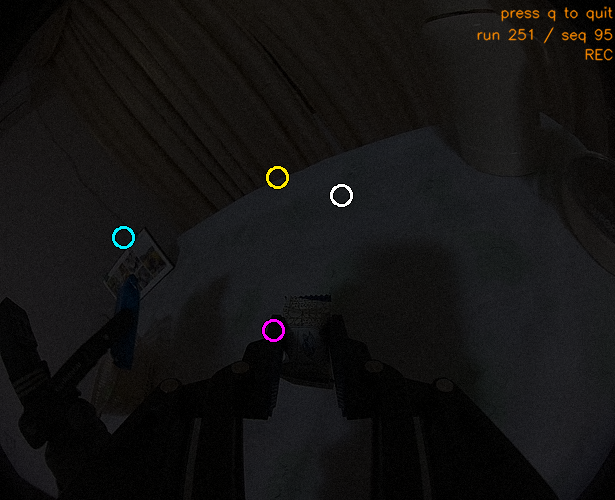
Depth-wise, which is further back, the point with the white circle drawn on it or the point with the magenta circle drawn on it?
the point with the white circle drawn on it
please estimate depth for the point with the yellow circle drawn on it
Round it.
37 inches
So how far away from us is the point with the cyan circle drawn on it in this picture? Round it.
40 inches
